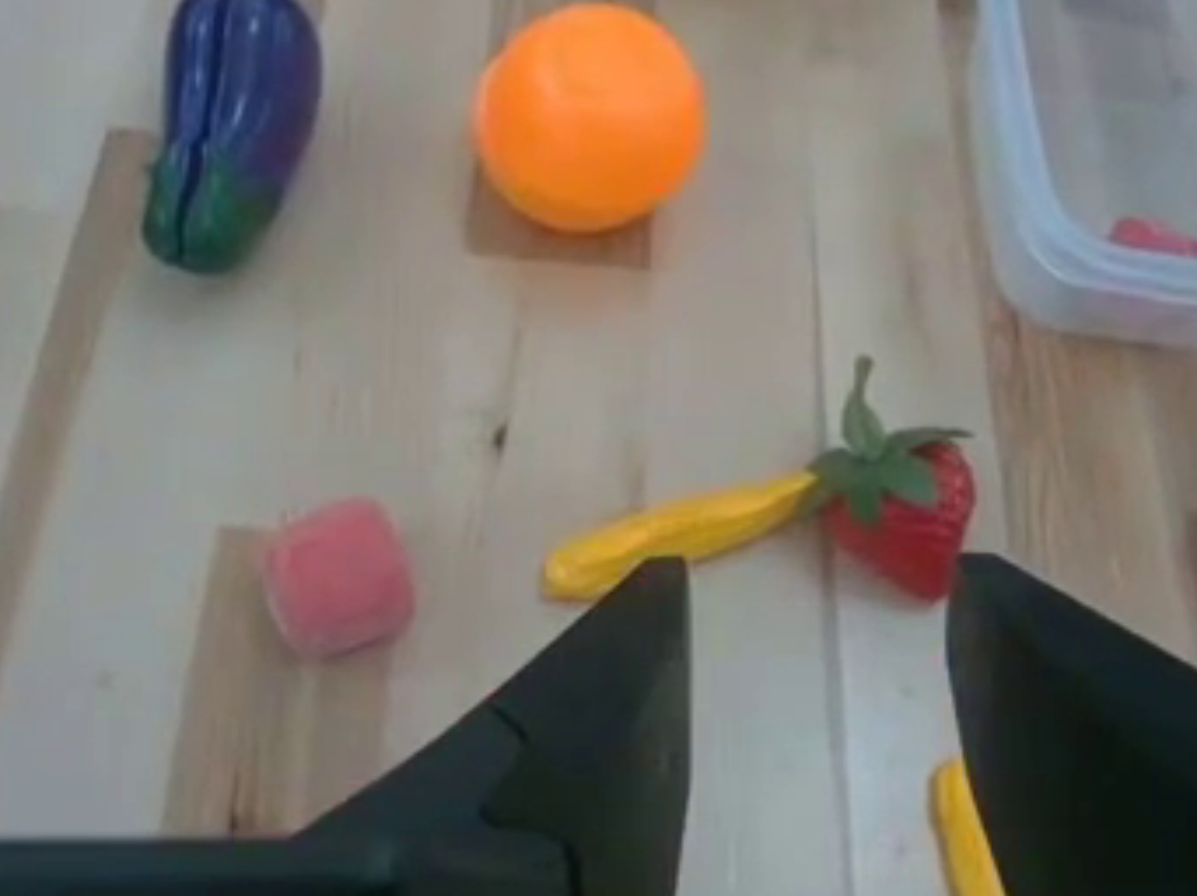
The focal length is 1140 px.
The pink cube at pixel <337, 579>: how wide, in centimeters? About 2.7cm across.
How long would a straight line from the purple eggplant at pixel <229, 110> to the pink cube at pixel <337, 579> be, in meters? My estimate is 0.110m.
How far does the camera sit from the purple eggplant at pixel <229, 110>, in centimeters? It's roughly 25.0cm from the lens.
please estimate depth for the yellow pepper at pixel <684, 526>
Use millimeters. Approximately 247mm.
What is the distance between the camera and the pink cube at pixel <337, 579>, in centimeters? 21.5cm or so.
